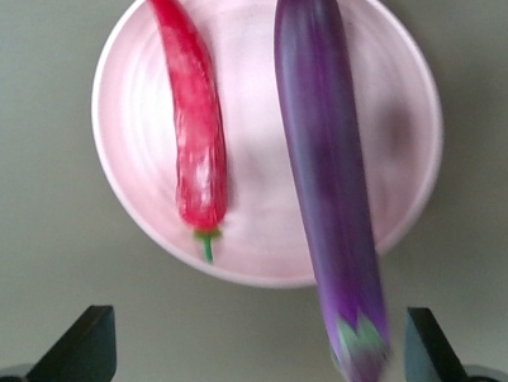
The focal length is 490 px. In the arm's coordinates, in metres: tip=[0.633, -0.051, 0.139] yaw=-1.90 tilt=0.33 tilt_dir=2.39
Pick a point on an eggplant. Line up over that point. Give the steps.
Eggplant: pixel (326, 165)
Where the gripper would land: (297, 186)
Offset right in the picture ≈ 0.014 m
Offset up in the picture ≈ 0.013 m
Picture right, in the arm's axes = (cos(yaw), sin(yaw)) = (cos(-1.90), sin(-1.90)) = (-0.323, -0.946)
Picture up, in the arm's axes = (-sin(yaw), cos(yaw)) = (0.946, -0.323)
Move = offset right * picture right + offset up * picture up = 0.014 * (-0.323, -0.946) + 0.013 * (0.946, -0.323) = (0.008, -0.017) m
New position = tip + move = (0.633, -0.051) + (0.008, -0.017) = (0.641, -0.068) m
Distance to move = sqrt(0.008^2 + (-0.017)^2) = 0.019 m
Lined up to begin with (within 0.02 m)? 0.019 < 0.02, so yes
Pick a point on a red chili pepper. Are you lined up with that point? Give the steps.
Red chili pepper: pixel (191, 122)
Where the gripper would land: (297, 186)
Offset right in the picture ≈ -0.065 m
Offset up in the picture ≈ 0.018 m
Picture right, in the arm's axes = (cos(yaw), sin(yaw)) = (cos(-1.90), sin(-1.90)) = (-0.323, -0.946)
Picture up, in the arm's axes = (-sin(yaw), cos(yaw)) = (0.946, -0.323)
Move = offset right * picture right + offset up * picture up = -0.065 * (-0.323, -0.946) + 0.018 * (0.946, -0.323) = (0.038, 0.056) m
New position = tip + move = (0.633, -0.051) + (0.038, 0.056) = (0.671, 0.005) m
Distance to move = sqrt(0.038^2 + 0.056^2) = 0.068 m
Lined up (within 0.02 m)? 0.068 >= 0.02, so no
